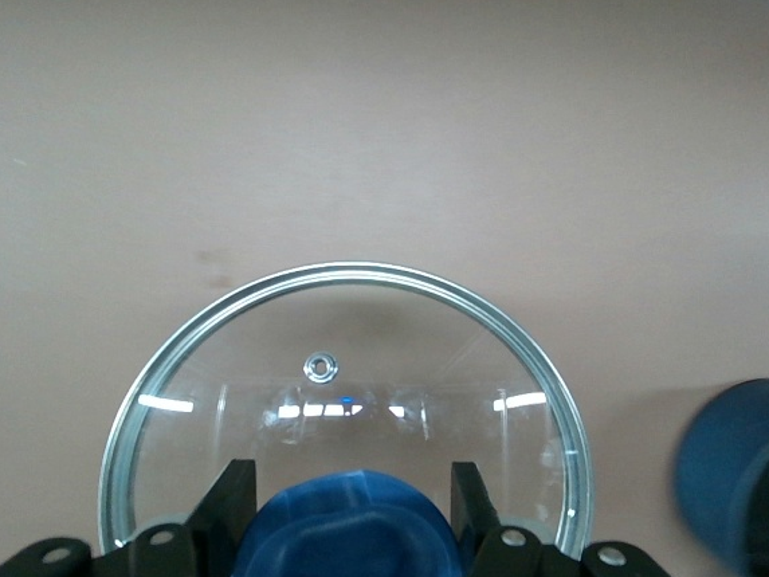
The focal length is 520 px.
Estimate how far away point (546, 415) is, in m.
0.196
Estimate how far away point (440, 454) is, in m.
0.356
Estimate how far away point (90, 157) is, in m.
0.380
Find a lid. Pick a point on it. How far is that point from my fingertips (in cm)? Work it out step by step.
Where the fingertips would meet: at (352, 484), depth ≈ 16.4 cm
Lid: at (322, 369), depth ≈ 21.8 cm
Forward = object depth - fingertip depth = 21.8 - 16.4 = 5.4 cm
Right of the fingertips ≈ -1.6 cm
Down from the fingertips ≈ -2.8 cm
Total distance = sqrt(forward^2 + right^2 + down^2) = sqrt(5.4^2 + (-1.6)^2 + (-2.8)^2) = 6.3 cm
